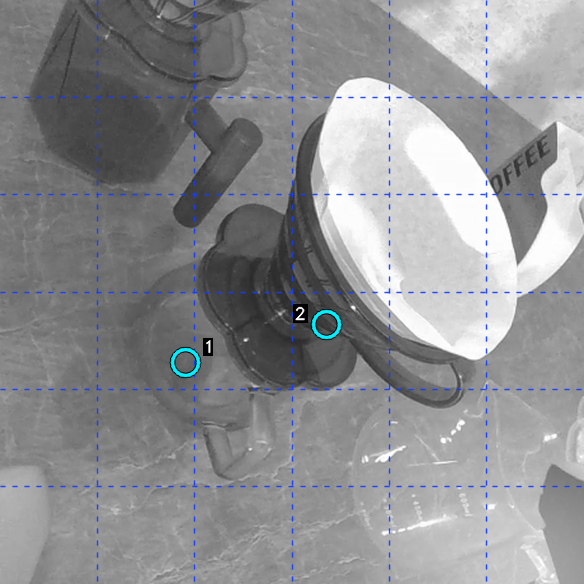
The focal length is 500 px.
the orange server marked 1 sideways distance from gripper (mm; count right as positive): -55
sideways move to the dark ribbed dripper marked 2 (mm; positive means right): 12
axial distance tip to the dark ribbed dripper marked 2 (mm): 98
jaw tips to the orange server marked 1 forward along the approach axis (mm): 146
